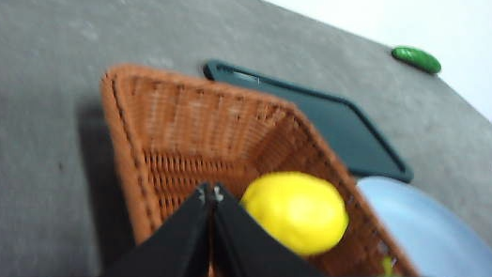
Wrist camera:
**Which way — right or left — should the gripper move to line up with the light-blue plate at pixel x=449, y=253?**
right

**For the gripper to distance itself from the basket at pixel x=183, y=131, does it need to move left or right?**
right

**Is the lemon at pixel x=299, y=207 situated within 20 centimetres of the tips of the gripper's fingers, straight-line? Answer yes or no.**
yes

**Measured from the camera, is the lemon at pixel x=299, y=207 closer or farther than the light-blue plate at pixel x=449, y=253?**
closer

